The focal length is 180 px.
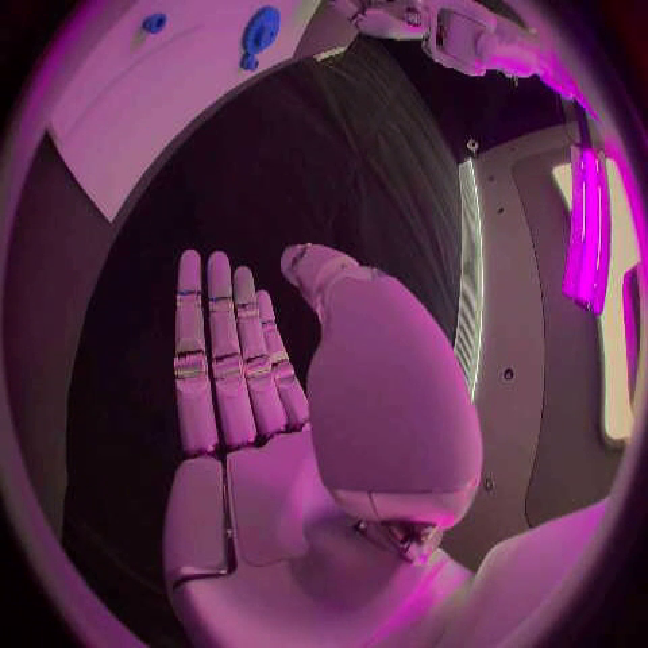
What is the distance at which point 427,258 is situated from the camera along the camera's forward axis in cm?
115.4

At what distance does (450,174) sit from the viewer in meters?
1.484

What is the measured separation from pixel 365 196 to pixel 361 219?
118 millimetres

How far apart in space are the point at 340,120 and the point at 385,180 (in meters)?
0.373

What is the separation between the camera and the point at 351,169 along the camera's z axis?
30.38 inches

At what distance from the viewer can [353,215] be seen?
0.789 m

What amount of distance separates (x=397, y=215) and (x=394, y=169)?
0.270m

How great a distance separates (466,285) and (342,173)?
1.623 meters

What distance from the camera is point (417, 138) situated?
44.42 inches

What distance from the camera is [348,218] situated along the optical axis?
30.55 inches

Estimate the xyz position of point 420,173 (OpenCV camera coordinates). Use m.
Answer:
(0.791, -0.953, 1.118)

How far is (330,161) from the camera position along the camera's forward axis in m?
0.704

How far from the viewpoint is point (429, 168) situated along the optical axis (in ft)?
3.965

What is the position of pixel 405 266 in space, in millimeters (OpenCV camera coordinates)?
(520, -280, 1015)

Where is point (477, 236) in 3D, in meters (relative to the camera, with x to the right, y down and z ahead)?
(1.803, -0.804, 1.532)

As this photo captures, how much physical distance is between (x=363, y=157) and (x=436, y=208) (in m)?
0.877

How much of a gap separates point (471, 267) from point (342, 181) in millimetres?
1709

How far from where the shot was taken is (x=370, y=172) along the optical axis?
0.838 metres
